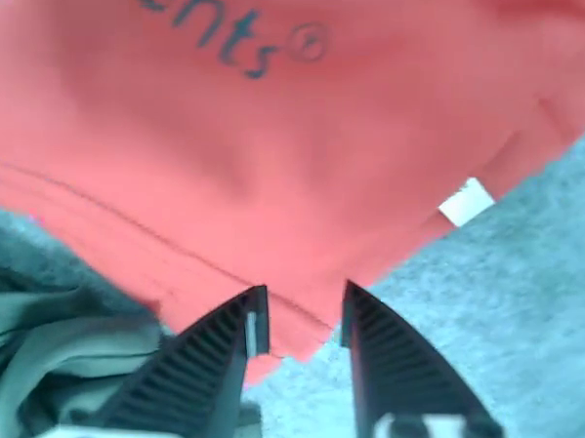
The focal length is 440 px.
From the camera, how far is the point at (122, 398)?
a: 0.053m
b: 0.141m
c: 0.087m
c
whats closer to the camera the point at (564, 190) or the point at (191, 392)
a: the point at (191, 392)
b: the point at (564, 190)
a
The point at (523, 262) closer than 0.08m to the lens?
a: Yes
b: No
b
What's the depth of the point at (431, 371) in this frame?
a: 0.093m
b: 0.176m
a
What distance separates the point at (548, 299) from the camera?
a: 0.180m
b: 0.099m
a
For this image, is the point at (578, 281) less than 0.1m away from the camera?
a: Yes
b: No
b
